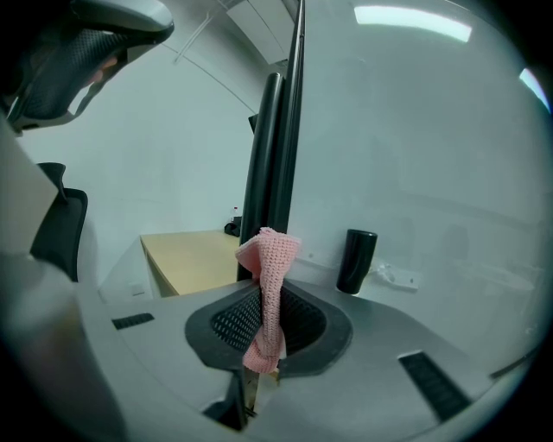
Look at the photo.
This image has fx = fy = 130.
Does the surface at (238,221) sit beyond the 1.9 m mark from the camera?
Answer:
No
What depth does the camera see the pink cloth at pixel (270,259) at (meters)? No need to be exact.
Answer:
Approximately 0.09 m
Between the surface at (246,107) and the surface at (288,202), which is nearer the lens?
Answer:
The surface at (288,202)
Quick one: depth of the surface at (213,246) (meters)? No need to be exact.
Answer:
Approximately 0.70 m
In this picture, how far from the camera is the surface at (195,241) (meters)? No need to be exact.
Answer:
Approximately 0.73 m
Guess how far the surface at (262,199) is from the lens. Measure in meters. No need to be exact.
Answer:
Approximately 0.10 m
